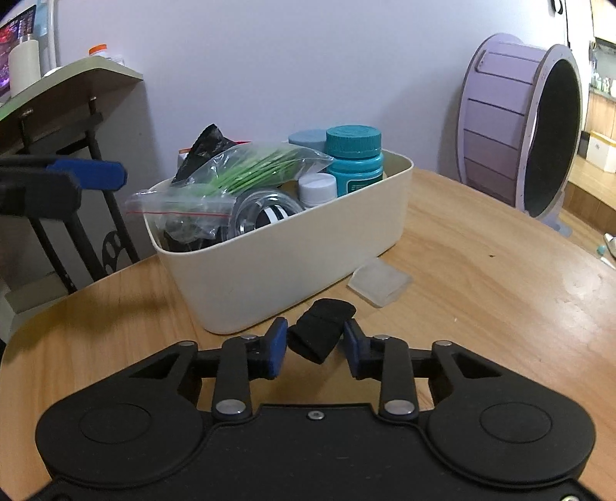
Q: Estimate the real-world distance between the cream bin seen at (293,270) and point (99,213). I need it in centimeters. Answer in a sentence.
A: distance from the cream bin seen at (293,270) to point (99,213) is roughly 73.3 cm
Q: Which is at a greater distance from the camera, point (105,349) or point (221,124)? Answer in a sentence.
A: Between point (105,349) and point (221,124), the greater distance from the camera belongs to point (221,124).
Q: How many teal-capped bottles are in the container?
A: One.
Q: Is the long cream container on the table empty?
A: No, it has several items in it.
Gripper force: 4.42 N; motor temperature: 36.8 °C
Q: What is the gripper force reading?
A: 4.42 N
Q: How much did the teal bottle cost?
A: Can't tell from the photo.
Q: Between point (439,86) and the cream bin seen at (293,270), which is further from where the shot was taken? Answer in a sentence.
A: Checking the cream bin seen at (293,270) against point (439,86), the farther from the camera turns out to be point (439,86).
